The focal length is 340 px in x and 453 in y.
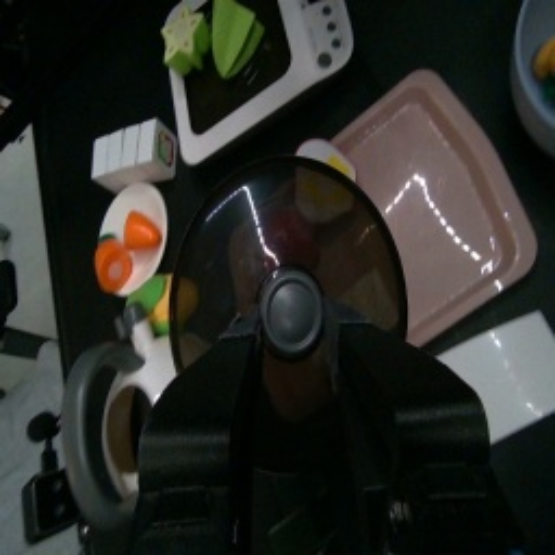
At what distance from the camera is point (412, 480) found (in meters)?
0.071

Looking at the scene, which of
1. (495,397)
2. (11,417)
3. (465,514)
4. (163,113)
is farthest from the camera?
(11,417)

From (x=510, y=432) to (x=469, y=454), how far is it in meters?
0.191

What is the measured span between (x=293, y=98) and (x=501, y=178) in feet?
0.567

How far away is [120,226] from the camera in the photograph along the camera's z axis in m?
0.380

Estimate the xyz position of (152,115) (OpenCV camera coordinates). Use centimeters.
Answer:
(-15.4, -14.6, 41.2)

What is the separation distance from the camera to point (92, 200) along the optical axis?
1.406 feet

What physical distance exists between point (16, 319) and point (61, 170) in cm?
55.1

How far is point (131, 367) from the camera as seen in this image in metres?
0.270

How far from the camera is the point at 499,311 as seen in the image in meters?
0.239

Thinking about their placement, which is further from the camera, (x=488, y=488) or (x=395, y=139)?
(x=395, y=139)

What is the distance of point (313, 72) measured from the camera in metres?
0.295

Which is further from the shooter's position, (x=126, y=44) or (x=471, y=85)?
(x=126, y=44)

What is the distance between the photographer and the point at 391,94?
0.950 ft

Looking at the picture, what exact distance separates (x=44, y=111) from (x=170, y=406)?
0.582m

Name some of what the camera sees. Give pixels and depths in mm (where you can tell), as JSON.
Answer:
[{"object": "flat pink board", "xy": [445, 174], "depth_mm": 268}, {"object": "round dark glass pot lid", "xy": [289, 228]}]

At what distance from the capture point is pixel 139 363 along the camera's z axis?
0.896 ft

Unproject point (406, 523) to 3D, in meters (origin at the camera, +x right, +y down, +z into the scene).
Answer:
(0.027, 0.040, 0.072)
